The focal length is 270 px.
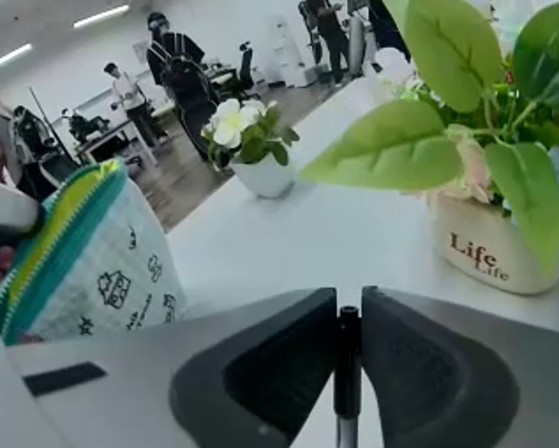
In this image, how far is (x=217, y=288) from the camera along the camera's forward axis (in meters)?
0.320

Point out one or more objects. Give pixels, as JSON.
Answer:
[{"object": "pouch", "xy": [96, 251]}]

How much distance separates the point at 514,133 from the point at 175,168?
3683mm

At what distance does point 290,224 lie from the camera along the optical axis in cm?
34.4

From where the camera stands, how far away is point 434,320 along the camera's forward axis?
0.075 m

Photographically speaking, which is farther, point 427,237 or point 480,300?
point 427,237

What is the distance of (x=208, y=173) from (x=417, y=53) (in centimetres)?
288.3

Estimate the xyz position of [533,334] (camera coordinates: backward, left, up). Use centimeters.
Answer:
(-5.3, -6.6, -3.6)

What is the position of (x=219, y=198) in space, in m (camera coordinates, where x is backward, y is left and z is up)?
(-0.483, 0.107, 0.043)

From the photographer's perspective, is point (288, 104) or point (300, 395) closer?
point (300, 395)

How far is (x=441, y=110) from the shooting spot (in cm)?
11.8

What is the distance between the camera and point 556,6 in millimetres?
46

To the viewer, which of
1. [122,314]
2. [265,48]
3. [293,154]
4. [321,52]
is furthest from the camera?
[265,48]

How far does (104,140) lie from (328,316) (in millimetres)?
4419

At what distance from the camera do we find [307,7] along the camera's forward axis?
2.638 m

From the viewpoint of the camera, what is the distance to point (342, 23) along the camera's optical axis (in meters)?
2.736

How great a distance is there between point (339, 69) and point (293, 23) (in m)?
1.301

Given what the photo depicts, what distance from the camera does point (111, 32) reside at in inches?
166.71
